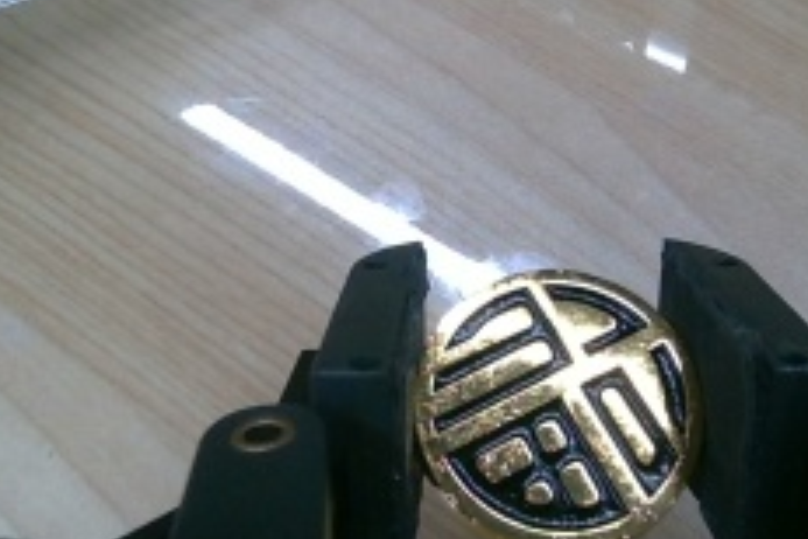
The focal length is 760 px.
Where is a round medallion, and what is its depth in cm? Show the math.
Pixel: (554, 397)
Edge pixels: (434, 476), (681, 352)
Span in pixels = √((681 − 434)² + (476 − 352)²) = 276 px
True span ≈ 3.1 cm
Distance from the camera = focal length × true span ÷ span in pixels = 760 × 3.1 ÷ 276 = 8.5 cm
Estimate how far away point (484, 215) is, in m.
0.145
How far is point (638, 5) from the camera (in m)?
0.164
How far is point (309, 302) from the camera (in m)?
0.138
